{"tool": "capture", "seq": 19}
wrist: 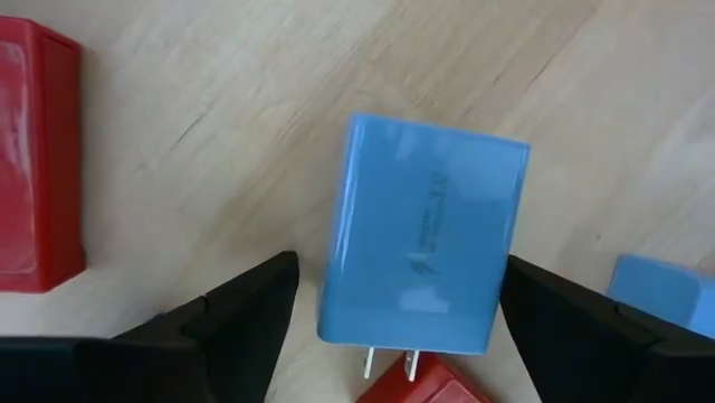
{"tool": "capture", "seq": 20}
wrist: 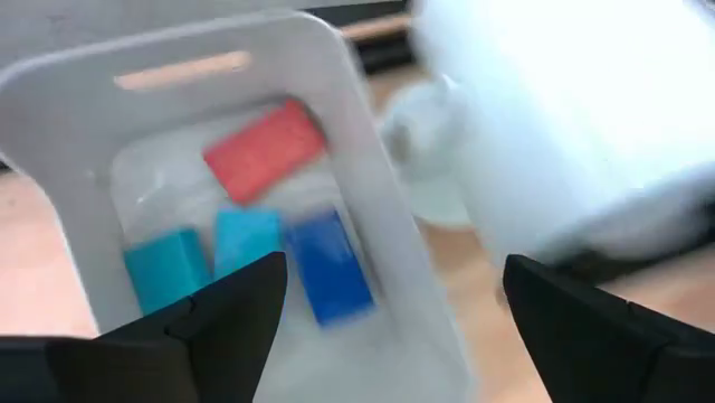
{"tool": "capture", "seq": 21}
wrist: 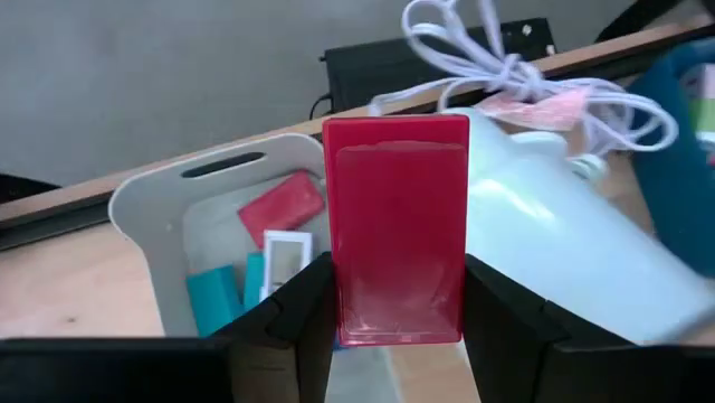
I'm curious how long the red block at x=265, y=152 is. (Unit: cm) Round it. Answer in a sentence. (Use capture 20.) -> The maximum extent of the red block at x=265, y=152 is roughly 6 cm.
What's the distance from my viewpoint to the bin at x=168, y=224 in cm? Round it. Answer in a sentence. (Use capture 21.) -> Seen from the camera, the bin at x=168, y=224 lies at a depth of 27 cm.
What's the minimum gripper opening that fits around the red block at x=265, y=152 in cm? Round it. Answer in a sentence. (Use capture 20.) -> Side to side, the width of the red block at x=265, y=152 is about 4 cm.
